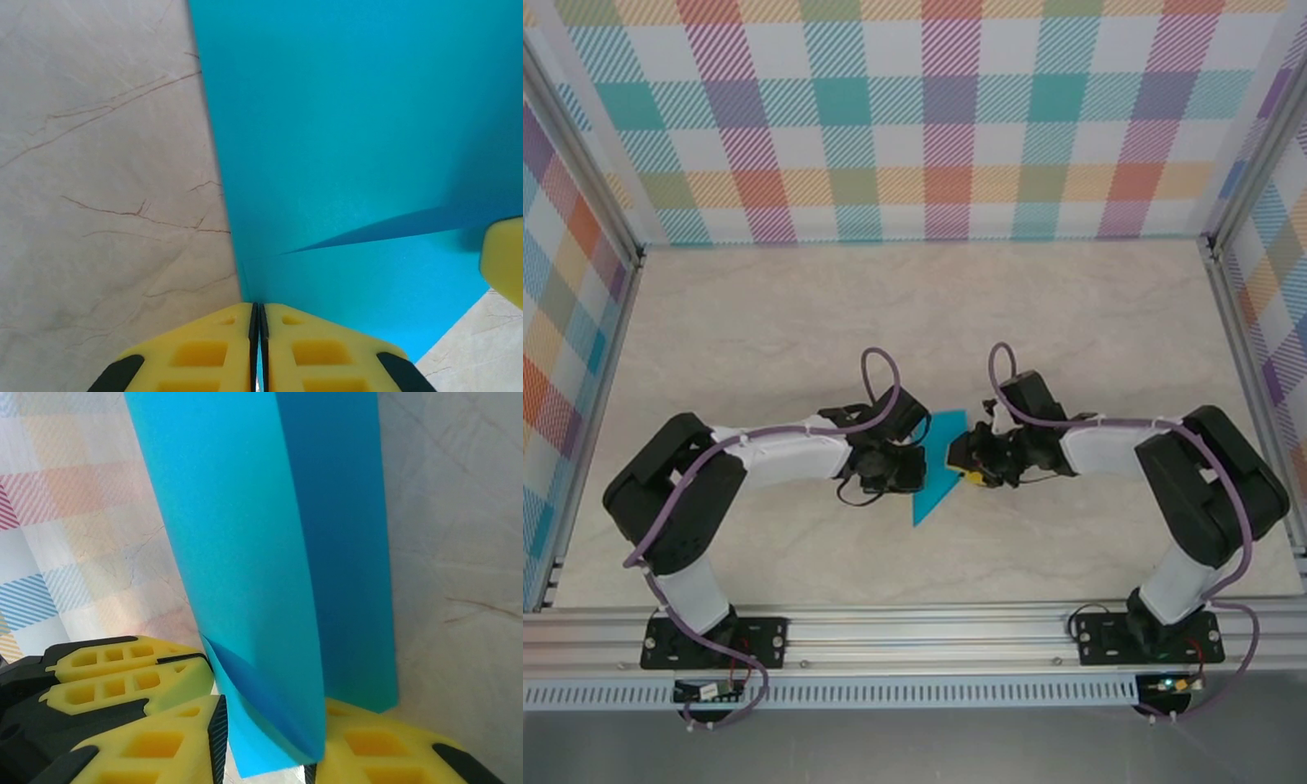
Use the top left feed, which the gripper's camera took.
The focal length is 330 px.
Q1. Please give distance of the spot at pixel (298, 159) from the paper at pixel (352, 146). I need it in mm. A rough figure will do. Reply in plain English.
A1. The distance is about 16 mm.

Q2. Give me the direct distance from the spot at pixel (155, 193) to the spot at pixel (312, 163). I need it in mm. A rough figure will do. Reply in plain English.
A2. ~41 mm

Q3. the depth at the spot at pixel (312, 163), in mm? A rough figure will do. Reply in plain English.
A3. Roughly 87 mm from the viewpoint.

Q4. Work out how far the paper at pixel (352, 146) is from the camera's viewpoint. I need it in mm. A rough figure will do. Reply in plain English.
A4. Roughly 89 mm.

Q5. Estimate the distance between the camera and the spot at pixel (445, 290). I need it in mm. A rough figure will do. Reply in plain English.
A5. 118 mm.

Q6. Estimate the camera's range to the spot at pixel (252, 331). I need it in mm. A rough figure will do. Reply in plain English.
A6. Its depth is about 74 mm.

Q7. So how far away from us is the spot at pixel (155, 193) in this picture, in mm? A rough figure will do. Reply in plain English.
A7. 77 mm from the camera.

